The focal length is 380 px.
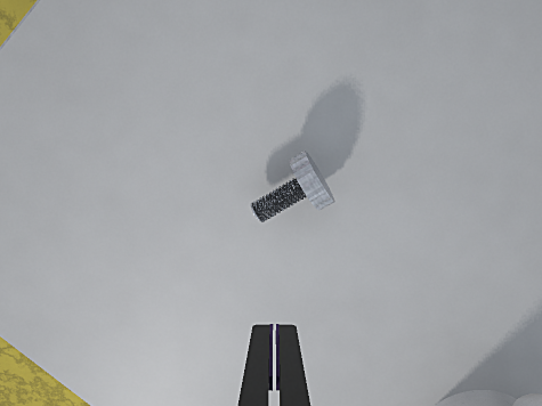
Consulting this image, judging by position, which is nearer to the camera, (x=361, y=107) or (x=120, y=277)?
(x=361, y=107)

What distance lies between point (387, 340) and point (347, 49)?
0.168m

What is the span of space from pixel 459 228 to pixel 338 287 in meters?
0.074

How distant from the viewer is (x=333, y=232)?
0.687 ft

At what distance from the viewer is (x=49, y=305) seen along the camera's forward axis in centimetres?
23.6

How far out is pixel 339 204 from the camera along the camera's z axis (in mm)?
204

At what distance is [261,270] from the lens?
0.220 meters

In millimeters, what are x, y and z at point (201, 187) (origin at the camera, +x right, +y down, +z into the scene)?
(-37, -8, 205)

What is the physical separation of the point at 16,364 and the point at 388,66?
5.188ft

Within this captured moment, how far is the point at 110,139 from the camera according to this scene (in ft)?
0.650

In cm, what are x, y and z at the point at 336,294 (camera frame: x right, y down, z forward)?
(3.8, 5.4, 22.3)

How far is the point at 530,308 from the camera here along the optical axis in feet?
0.720

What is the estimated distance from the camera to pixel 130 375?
0.252 meters

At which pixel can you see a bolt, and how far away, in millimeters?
(294, 191), 183 millimeters

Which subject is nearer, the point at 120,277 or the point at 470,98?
the point at 470,98

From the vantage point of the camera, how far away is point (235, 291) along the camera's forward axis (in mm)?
226

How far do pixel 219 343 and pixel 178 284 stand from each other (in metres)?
0.048
